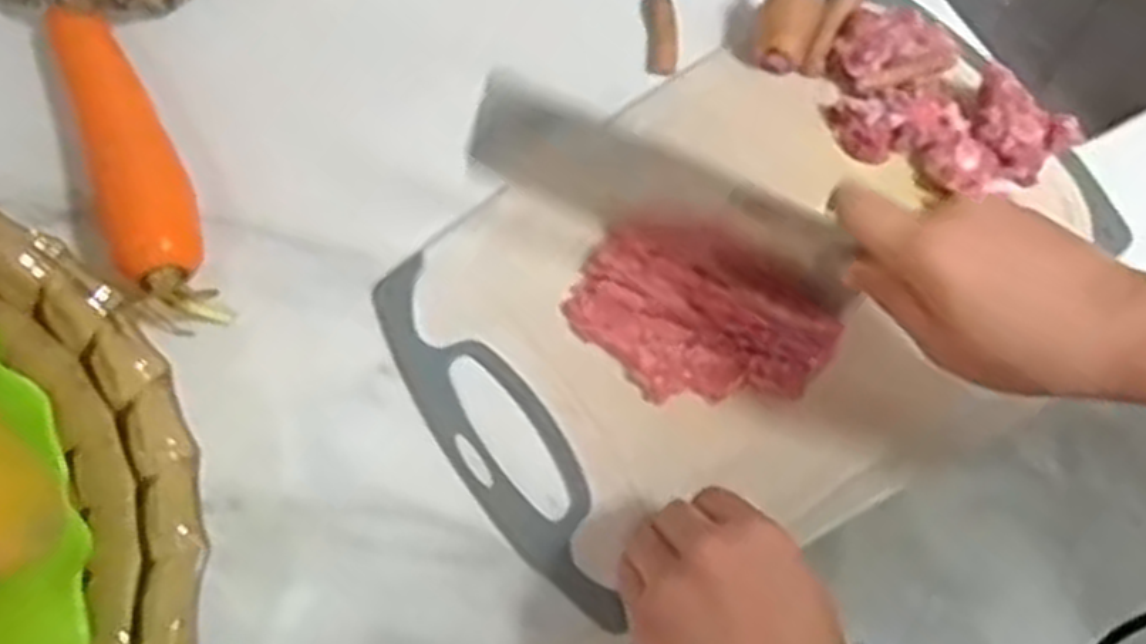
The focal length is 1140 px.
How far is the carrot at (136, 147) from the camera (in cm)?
58.0
